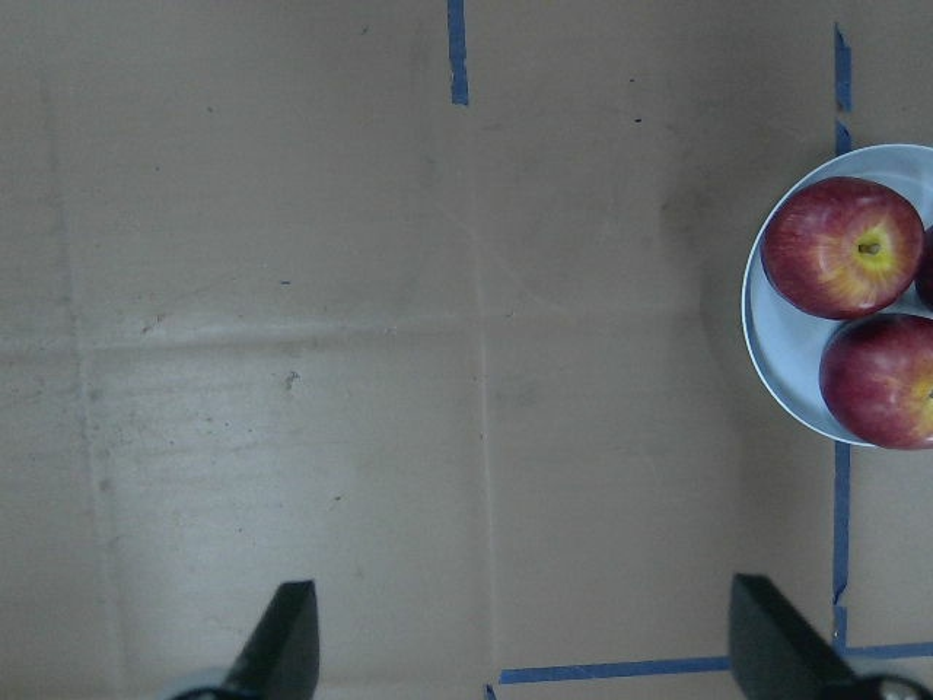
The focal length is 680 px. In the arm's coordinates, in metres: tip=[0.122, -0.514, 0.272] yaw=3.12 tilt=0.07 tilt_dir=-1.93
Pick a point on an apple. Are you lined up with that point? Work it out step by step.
Apple: pixel (843, 239)
Where the gripper would land: (483, 425)
Gap right in the picture ≈ 0.189 m
Gap up in the picture ≈ 0.104 m
Picture right, in the arm's axes = (cos(yaw), sin(yaw)) = (cos(3.12), sin(3.12)) = (-1.000, 0.022)
Picture up, in the arm's axes = (-sin(yaw), cos(yaw)) = (-0.022, -1.000)
Move = gap right × picture right + gap up × picture up = 0.189 × (-1.000, 0.022) + 0.104 × (-0.022, -1.000) = (-0.191, -0.100) m
Target = tip + move = (0.122, -0.514) + (-0.191, -0.100) = (-0.069, -0.614) m
Length of the move = √((-0.191)² + (-0.100)²) = 0.216 m
Lined up (within 0.02 m)? 0.216 ≥ 0.02, so no
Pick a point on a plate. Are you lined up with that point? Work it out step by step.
Plate: pixel (785, 339)
Where the gripper would land: (483, 425)
Gap right in the picture ≈ 0.189 m
Gap up in the picture ≈ 0.051 m
Picture right, in the arm's axes = (cos(yaw), sin(yaw)) = (cos(3.12), sin(3.12)) = (-1.000, 0.022)
Picture up, in the arm's axes = (-sin(yaw), cos(yaw)) = (-0.022, -1.000)
Move = gap right × picture right + gap up × picture up = 0.189 × (-1.000, 0.022) + 0.051 × (-0.022, -1.000) = (-0.190, -0.047) m
Target = tip + move = (0.122, -0.514) + (-0.190, -0.047) = (-0.068, -0.561) m
Length of the move = √((-0.190)² + (-0.047)²) = 0.196 m
Lined up (within 0.02 m)? 0.196 ≥ 0.02, so no
